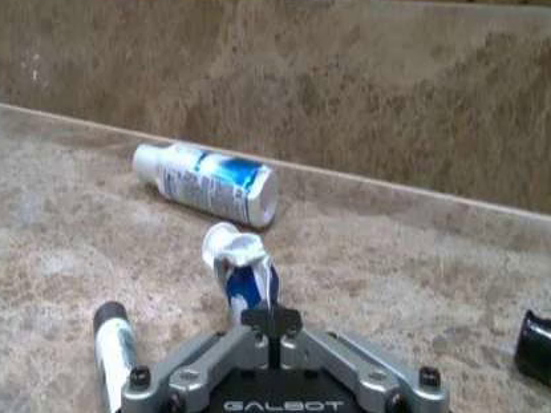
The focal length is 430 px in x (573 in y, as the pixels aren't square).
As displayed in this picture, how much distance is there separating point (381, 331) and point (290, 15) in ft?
0.73

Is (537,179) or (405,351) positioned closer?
(405,351)

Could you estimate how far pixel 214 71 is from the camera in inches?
17.05

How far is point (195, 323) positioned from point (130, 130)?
0.28 m

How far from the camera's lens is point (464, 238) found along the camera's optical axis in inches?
13.44

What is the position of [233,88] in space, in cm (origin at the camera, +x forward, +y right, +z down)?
(43.1, -4.4, -9.0)

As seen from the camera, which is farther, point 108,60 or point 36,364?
point 108,60

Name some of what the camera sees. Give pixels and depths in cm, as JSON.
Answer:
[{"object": "crumpled white-and-blue tube", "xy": [240, 255], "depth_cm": 24.3}, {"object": "black cap", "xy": [109, 314], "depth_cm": 25.0}]

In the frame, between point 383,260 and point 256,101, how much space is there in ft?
0.58

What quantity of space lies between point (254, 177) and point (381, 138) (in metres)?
0.13

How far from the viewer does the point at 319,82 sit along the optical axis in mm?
395

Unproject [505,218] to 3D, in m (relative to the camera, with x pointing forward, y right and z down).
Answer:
(0.360, 0.185, 0.007)

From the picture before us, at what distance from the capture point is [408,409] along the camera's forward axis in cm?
13.6

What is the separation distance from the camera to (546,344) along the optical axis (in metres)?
0.23

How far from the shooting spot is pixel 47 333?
0.885 feet

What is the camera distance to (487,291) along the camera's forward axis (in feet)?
0.98

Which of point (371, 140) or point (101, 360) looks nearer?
point (101, 360)

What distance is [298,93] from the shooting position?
0.41 meters
